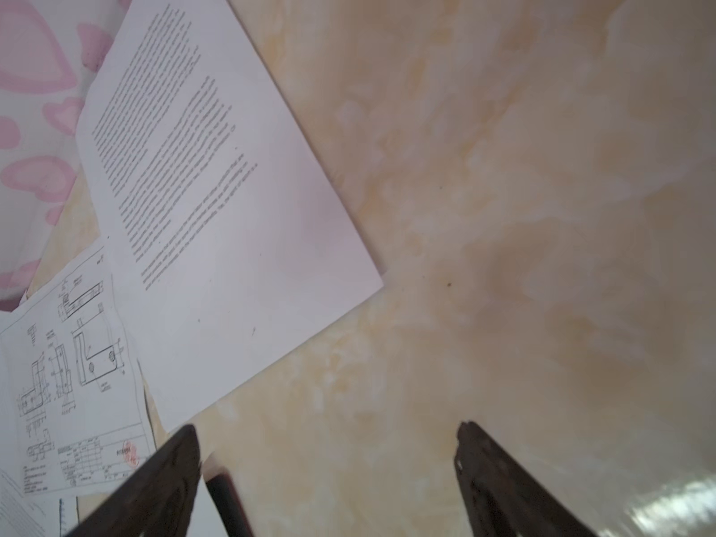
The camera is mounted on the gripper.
Question: Which one is closer to the lens, the spot at <34, 513> or the spot at <335, 416>, in this image?
Answer: The spot at <335, 416>.

Question: What is the depth value of the spot at <493, 360> in cm?
Answer: 13.0 cm.

Question: what is distance of the spot at <344, 464> to the camera
(Unit: cm)
Answer: 15.7 cm.

Question: Between the spot at <34, 513> and the spot at <545, 509>, how far is it in cm?
Answer: 54.6 cm.

Question: I need to know which of the spot at <545, 509> and the spot at <327, 399> is farther from the camera.
Answer: The spot at <327, 399>.

Question: what is distance of the spot at <183, 43> to the camera
(Unit: cm)
Answer: 20.9 cm.

